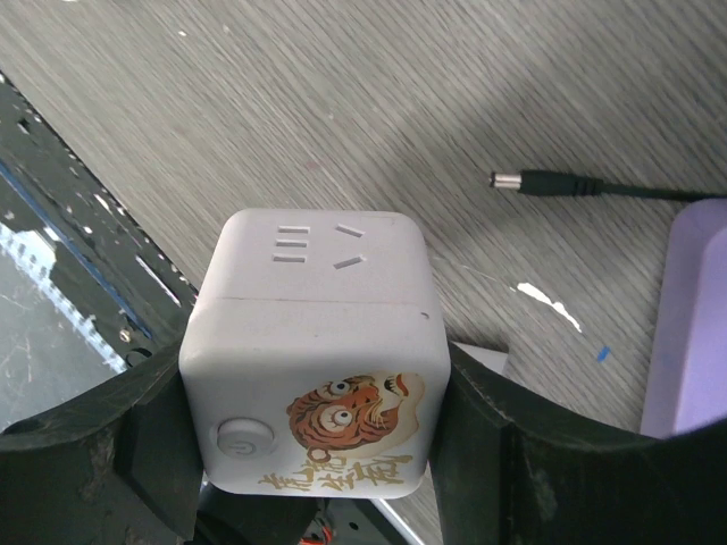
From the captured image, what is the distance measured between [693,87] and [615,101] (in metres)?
0.019

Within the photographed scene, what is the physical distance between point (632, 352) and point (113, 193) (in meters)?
0.263

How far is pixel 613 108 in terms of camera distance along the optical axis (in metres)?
0.157

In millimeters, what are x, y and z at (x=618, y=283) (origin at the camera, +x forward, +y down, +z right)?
(179, 4, 90)

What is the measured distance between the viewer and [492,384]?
9.8cm

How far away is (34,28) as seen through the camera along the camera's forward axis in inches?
9.31

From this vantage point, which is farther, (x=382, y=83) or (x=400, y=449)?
(x=382, y=83)

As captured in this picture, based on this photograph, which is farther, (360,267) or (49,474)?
(360,267)

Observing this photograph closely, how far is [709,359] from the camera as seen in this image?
0.136 m

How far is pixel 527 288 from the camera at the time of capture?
194 millimetres

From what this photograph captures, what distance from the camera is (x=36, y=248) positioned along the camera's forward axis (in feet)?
1.039

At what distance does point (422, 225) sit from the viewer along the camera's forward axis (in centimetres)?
20.0

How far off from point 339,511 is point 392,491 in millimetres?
199

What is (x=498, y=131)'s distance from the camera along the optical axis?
173 mm

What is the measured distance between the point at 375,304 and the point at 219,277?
0.036 metres

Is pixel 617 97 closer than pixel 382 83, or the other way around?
pixel 617 97

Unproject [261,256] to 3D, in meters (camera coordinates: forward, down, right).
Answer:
(0.116, -0.004, -0.024)
